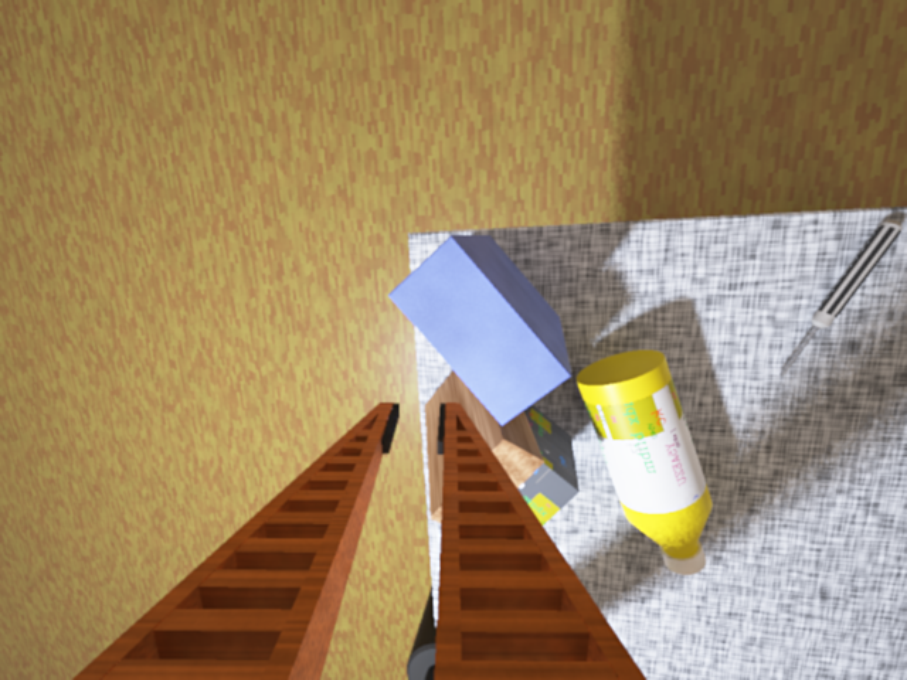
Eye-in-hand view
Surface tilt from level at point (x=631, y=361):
90 deg
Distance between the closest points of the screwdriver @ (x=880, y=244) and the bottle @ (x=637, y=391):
3.1 inches
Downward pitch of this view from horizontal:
72 deg
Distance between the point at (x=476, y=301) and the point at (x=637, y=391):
5.8 inches
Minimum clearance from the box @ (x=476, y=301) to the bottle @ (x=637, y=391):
1.6 inches
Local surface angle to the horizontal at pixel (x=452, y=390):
69 deg
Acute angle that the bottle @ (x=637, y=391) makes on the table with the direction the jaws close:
67 deg
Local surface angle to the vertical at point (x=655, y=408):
68 deg
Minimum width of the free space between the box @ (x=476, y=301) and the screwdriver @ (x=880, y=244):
6.5 inches
